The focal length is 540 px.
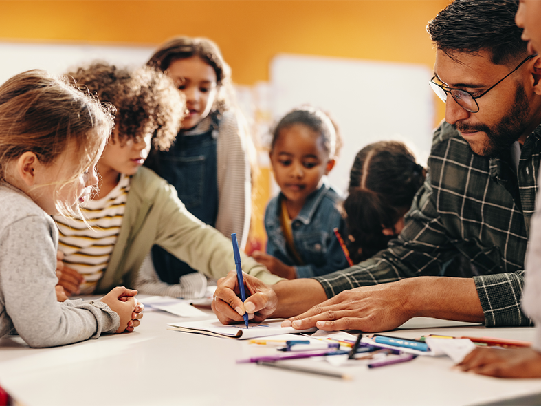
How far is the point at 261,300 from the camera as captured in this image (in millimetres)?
1113

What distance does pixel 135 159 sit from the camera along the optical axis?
1.54m

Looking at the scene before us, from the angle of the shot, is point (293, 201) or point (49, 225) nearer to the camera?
point (49, 225)

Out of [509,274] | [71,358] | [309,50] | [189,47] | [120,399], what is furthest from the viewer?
[309,50]

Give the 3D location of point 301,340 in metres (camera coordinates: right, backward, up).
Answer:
(0.05, -0.89, -0.23)

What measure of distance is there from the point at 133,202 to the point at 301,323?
78 centimetres

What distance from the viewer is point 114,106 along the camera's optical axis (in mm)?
1543

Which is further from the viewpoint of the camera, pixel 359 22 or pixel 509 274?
pixel 359 22

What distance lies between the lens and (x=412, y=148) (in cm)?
182

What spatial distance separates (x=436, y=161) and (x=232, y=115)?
986 mm

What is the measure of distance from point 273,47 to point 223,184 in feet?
8.69

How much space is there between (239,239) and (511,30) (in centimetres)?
122

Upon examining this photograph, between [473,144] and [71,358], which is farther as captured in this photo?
[473,144]

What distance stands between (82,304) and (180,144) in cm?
112

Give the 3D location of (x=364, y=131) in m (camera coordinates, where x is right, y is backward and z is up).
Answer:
(0.83, -4.76, 0.64)

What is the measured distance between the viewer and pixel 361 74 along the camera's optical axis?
15.6 ft

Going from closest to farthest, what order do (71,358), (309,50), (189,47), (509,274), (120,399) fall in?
(120,399), (71,358), (509,274), (189,47), (309,50)

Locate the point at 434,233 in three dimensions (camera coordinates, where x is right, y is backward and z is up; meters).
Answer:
(0.43, -1.42, -0.08)

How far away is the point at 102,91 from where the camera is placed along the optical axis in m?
1.57

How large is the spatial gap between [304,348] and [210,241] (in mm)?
764

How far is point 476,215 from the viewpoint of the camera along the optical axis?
4.41 ft

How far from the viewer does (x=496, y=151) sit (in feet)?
4.08

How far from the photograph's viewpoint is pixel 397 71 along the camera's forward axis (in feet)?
15.9
